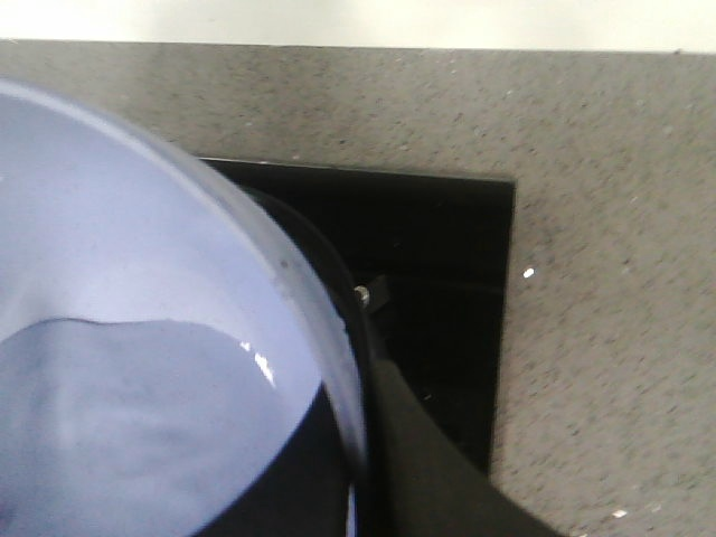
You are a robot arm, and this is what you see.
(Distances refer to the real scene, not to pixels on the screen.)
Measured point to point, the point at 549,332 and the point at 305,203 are 187 mm apart.
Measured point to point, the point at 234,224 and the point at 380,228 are 266 mm apart.
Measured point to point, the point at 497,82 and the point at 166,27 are 259 mm apart.
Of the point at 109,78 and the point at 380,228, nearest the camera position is the point at 380,228.
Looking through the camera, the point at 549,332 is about 344 mm away.
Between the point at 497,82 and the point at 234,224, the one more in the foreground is the point at 234,224.
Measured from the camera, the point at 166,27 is 431 mm away.
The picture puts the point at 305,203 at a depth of 394 mm.
